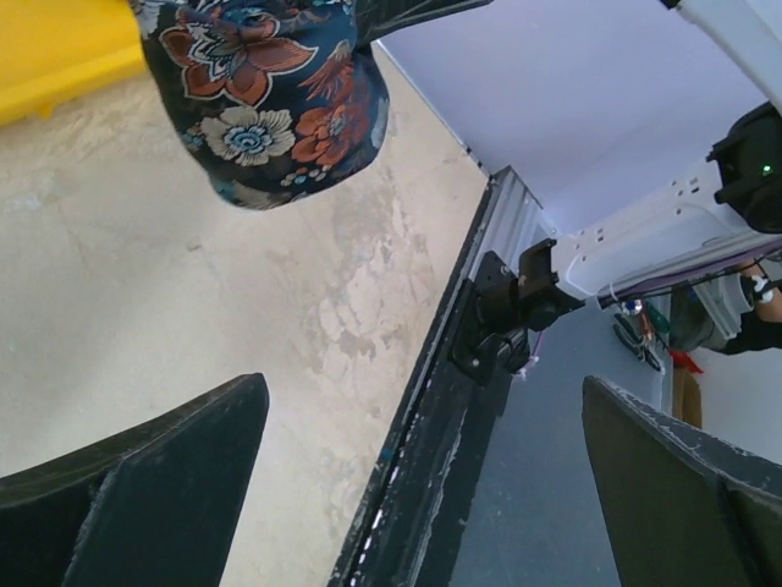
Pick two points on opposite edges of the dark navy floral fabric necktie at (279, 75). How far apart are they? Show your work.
True size ≈ 5.8 cm
Endpoints: (168, 117), (355, 47)
Size in pixels = √((355 − 168)² + (117 − 47)²) = 200 px
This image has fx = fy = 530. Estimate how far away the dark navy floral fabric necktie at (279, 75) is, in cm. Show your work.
Depth = focal length × true size ÷ size in pixels = 530 × 5.8 ÷ 200 = 15.4 cm
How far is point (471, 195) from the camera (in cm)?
79.1
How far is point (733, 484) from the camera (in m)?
0.073
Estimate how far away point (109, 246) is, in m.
0.400
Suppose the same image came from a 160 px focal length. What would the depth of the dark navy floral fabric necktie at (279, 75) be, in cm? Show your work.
Depth = focal length × true size ÷ size in pixels = 160 × 5.8 ÷ 200 = 4.6 cm
